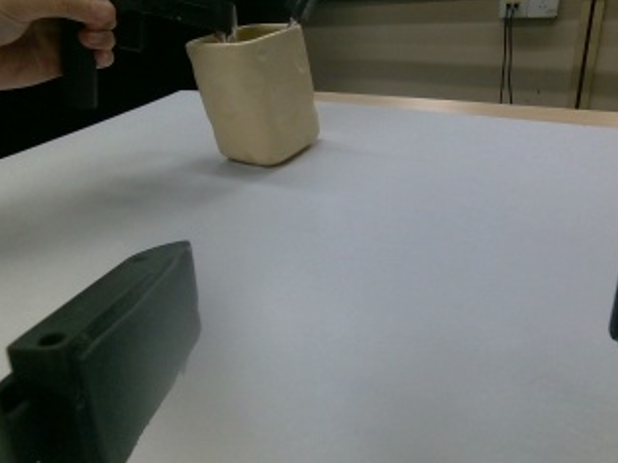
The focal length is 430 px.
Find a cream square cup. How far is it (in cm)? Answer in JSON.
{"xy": [254, 77], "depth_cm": 34.1}
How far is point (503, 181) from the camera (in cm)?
31.9
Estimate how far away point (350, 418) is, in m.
0.17
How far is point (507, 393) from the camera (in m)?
0.17
